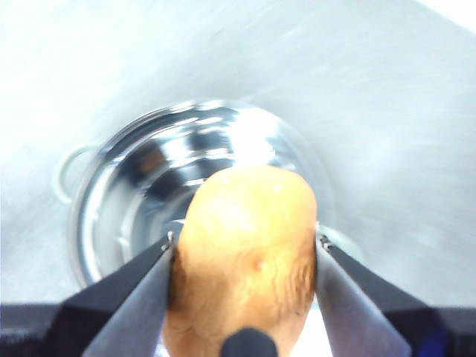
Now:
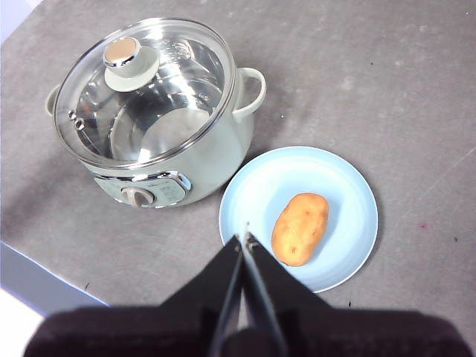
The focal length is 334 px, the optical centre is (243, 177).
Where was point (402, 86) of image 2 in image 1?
out of view
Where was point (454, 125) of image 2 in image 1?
out of view
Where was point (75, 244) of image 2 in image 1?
hidden
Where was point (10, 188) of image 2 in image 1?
out of view
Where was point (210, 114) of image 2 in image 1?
hidden
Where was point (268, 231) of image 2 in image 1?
out of view
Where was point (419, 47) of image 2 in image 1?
out of view
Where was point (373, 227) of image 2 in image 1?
out of view
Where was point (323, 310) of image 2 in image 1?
on the gripper
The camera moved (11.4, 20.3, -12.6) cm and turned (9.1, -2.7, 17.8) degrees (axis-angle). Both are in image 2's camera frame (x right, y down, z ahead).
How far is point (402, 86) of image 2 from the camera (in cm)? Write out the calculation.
In image 1: out of view, so can't triangulate
Estimated depth ≈ 51.3 cm
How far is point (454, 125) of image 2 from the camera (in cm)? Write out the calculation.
In image 1: out of view, so can't triangulate
Estimated depth ≈ 46.7 cm
